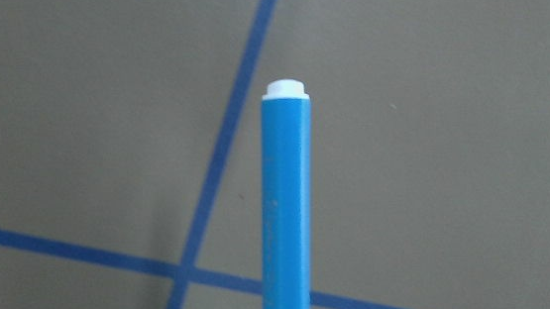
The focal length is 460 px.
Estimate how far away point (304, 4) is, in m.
0.283
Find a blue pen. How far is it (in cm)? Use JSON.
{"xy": [286, 101], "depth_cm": 13.0}
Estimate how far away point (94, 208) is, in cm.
27.5
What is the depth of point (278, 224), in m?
0.132
